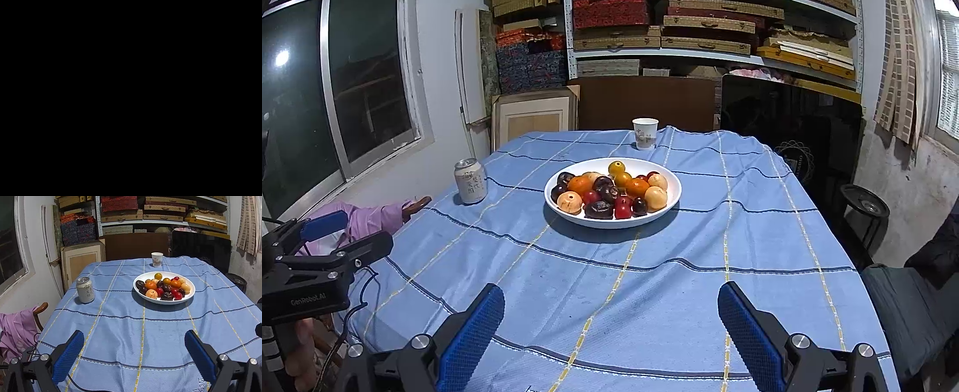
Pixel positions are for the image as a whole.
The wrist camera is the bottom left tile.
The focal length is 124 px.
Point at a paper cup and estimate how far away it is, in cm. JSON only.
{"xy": [157, 258], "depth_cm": 72.5}
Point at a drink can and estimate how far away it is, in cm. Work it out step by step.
Position in the image: (85, 290)
Endpoints: (82, 276), (87, 303)
Size in pixels = √((87 − 82)² + (303 − 276)²) = 27 px
Physical size ≈ 10.4 cm
Depth = focal length × physical size ÷ size in pixels = 124 × 10.4 ÷ 27 = 47.8 cm
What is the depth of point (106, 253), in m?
1.52
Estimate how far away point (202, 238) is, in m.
1.33
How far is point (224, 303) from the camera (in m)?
0.42
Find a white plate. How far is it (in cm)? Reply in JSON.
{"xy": [191, 293], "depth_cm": 45.7}
